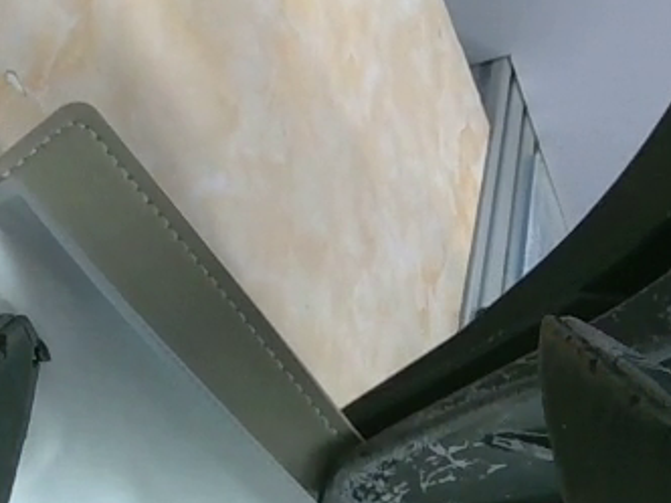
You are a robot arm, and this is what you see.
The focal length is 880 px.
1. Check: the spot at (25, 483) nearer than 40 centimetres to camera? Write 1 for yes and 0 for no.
1
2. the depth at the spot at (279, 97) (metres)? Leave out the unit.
0.292
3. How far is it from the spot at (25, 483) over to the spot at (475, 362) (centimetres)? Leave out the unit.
9.0
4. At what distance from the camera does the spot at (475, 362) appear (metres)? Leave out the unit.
0.181
